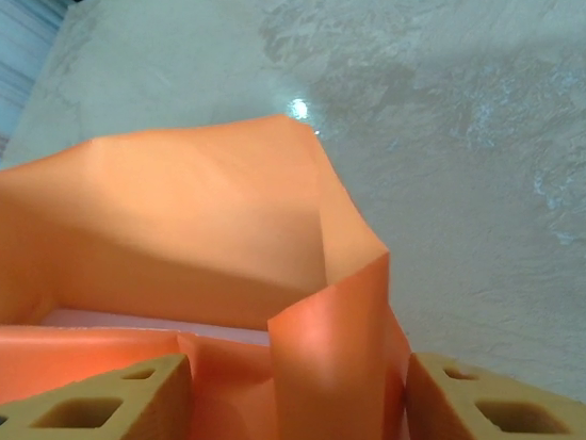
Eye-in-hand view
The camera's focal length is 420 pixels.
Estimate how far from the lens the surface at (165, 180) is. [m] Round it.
0.14

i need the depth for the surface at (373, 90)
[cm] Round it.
29

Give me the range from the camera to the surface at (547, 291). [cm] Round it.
19

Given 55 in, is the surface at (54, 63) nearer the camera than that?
yes

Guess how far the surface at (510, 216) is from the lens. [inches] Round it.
8

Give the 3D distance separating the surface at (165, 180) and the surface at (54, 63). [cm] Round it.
62

